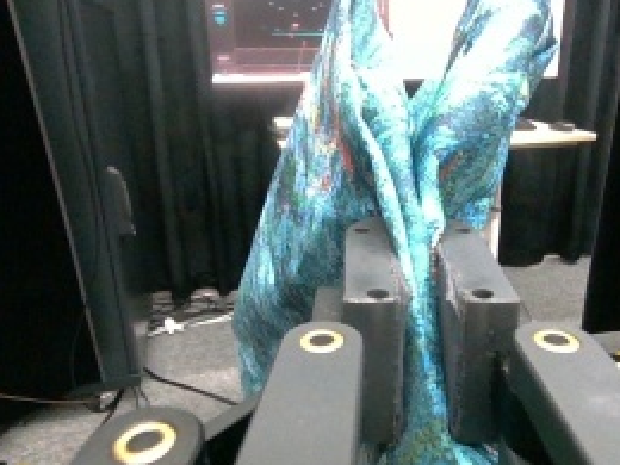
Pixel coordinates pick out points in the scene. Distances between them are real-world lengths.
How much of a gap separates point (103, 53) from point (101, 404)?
0.978 meters

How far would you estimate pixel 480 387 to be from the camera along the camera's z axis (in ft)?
0.251

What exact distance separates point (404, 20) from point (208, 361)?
1308 millimetres

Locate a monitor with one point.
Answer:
(270, 22)

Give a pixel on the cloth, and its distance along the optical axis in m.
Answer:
(389, 160), 0.098 m

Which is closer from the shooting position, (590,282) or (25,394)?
(25,394)

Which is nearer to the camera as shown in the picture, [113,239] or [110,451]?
[110,451]

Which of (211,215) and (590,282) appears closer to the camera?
(590,282)

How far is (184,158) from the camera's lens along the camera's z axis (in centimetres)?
194.8

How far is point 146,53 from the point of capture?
177.4 centimetres

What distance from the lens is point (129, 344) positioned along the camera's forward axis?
4.815ft

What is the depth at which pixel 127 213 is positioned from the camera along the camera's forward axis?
1384mm

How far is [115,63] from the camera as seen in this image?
161.9 cm

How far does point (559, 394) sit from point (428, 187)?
0.159 feet

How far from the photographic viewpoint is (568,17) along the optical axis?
1.918 m

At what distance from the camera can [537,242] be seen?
90.81 inches

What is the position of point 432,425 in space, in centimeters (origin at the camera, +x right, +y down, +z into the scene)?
(1.9, 3.1, 8.0)

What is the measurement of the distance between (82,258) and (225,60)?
0.741 m

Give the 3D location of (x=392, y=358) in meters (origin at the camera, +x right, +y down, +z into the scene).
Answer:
(0.013, 0.019, 0.078)
